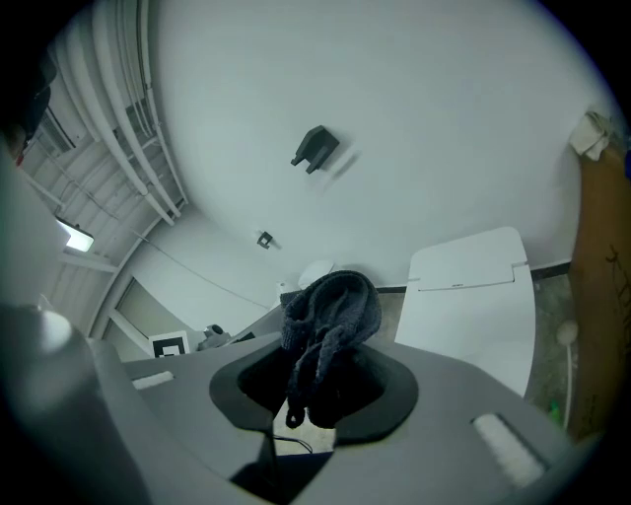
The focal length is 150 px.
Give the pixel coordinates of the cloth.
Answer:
(335, 306)

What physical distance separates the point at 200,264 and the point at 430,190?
280.5cm

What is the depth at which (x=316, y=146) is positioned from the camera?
52.1cm

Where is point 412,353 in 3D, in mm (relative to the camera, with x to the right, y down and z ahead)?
(51, 51, 62)

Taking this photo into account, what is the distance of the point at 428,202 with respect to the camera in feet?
1.61

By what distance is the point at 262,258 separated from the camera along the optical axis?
2391mm

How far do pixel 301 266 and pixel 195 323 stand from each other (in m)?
1.94

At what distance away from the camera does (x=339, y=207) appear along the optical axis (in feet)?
2.54

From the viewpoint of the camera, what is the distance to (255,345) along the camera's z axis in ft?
0.24

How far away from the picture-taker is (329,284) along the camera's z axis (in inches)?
3.75

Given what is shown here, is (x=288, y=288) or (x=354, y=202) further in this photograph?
(x=288, y=288)

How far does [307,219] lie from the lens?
99.1 cm

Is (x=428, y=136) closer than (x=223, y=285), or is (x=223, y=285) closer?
(x=428, y=136)

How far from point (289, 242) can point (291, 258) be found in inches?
13.71

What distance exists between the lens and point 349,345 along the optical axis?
0.250 ft

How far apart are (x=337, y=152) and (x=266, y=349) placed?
2.199 ft

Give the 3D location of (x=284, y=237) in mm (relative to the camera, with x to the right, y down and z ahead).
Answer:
(-292, -183, 1367)

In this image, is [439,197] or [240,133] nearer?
[439,197]
